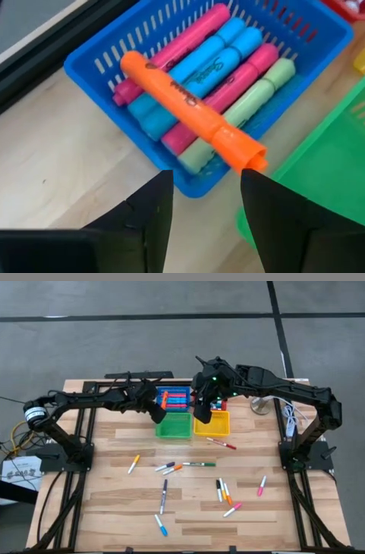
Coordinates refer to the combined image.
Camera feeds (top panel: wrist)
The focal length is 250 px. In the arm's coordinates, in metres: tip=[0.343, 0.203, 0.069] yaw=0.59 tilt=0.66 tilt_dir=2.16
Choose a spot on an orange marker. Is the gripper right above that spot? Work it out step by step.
Orange marker: pixel (189, 106)
Where the gripper would land: (207, 187)
Error right in the picture ≈ -0.008 m
Error up in the picture ≈ 0.044 m
Picture right, in the arm's axes = (cos(yaw), sin(yaw)) = (cos(0.59), sin(0.59)) = (0.831, 0.556)
Picture up, in the arm's axes = (-sin(yaw), cos(yaw)) = (-0.556, 0.831)
Move = error right · picture right + error up · picture up = -0.008 · (0.831, 0.556) + 0.044 · (-0.556, 0.831) = (-0.031, 0.032) m
Target = tip + move = (0.343, 0.203) + (-0.031, 0.032) = (0.312, 0.235) m
Length of the move = √((-0.031)² + 0.032²) = 0.045 m
Lined up (within 0.02 m)? 0.045 ≥ 0.02, so no
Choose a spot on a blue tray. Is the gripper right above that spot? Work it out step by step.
Blue tray: pixel (106, 56)
Where the gripper would land: (207, 187)
Error right in the picture ≈ -0.064 m
Error up in the picture ≈ 0.089 m
Picture right, in the arm's axes = (cos(yaw), sin(yaw)) = (cos(0.59), sin(0.59)) = (0.831, 0.556)
Picture up, in the arm's axes = (-sin(yaw), cos(yaw)) = (-0.556, 0.831)
Move = error right · picture right + error up · picture up = -0.064 · (0.831, 0.556) + 0.089 · (-0.556, 0.831) = (-0.103, 0.038) m
Target = tip + move = (0.343, 0.203) + (-0.103, 0.038) = (0.240, 0.241) m
Length of the move = √((-0.103)² + 0.038²) = 0.110 m
Lined up (within 0.02 m)? 0.110 ≥ 0.02, so no
